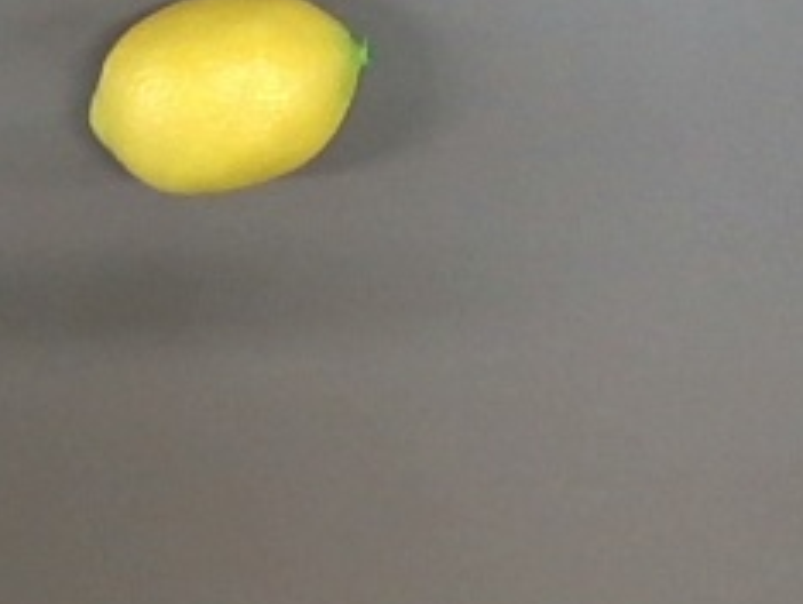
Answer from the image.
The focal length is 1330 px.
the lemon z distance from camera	41.0 centimeters
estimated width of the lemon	7.7 centimeters
